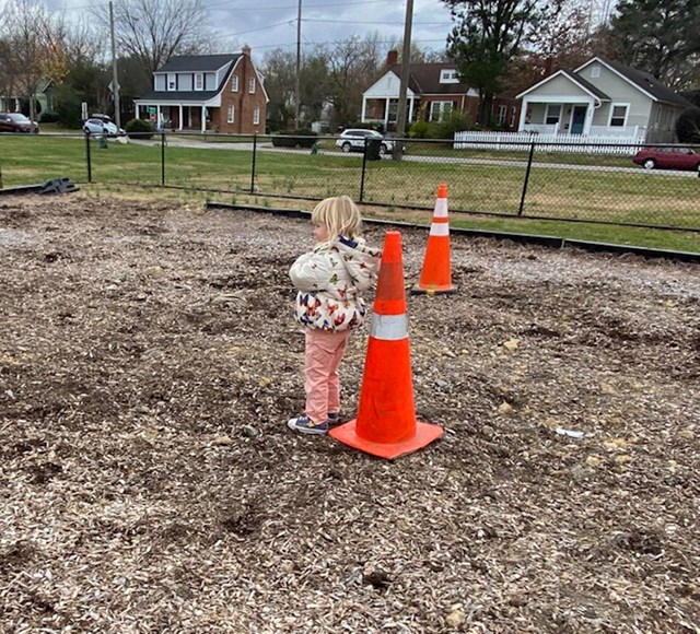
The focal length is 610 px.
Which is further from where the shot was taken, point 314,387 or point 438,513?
point 314,387

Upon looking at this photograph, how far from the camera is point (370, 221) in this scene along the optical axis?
9.09 m

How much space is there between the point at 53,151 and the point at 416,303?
21.4 m

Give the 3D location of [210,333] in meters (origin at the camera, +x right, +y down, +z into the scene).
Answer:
(-0.95, 0.12, 4.19)

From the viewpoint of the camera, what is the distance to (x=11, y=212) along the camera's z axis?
8.46m

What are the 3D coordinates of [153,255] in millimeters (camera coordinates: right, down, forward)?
(-2061, -649, 6449)

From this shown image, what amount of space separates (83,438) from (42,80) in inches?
2220

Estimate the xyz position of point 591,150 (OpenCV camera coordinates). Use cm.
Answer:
(918, -635, 2339)

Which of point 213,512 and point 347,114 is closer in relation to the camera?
point 213,512

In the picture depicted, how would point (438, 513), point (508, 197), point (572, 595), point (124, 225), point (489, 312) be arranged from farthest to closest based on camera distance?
point (508, 197), point (124, 225), point (489, 312), point (438, 513), point (572, 595)

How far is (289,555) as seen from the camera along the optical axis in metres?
2.13

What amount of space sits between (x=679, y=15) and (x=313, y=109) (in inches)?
1268

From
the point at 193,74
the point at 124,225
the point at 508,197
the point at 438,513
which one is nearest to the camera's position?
the point at 438,513

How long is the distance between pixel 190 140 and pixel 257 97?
83.5 feet

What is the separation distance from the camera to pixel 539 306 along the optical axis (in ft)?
17.1

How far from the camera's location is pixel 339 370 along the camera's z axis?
12.2 feet

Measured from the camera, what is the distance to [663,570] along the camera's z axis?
2.12 m

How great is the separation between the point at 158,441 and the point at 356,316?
107 cm

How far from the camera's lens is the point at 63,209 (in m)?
9.09

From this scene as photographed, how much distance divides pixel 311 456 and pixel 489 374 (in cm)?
145

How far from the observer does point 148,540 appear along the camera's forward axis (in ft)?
7.12

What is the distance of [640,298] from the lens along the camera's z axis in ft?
18.1
